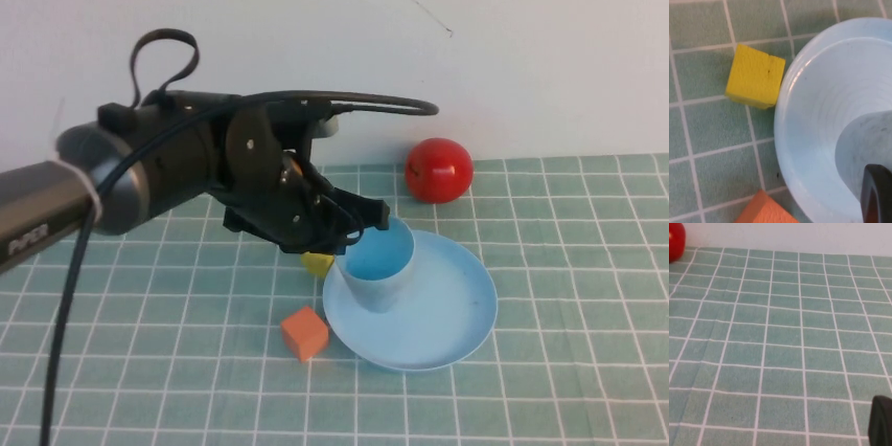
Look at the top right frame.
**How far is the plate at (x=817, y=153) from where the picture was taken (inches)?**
around 9.6 in

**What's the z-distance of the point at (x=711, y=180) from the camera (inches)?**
around 8.8 in

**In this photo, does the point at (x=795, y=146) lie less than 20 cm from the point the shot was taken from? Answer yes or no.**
no

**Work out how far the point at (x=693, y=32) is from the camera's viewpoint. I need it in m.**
around 0.236 m

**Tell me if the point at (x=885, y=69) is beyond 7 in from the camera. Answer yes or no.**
yes

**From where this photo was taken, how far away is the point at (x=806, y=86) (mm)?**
around 249 mm

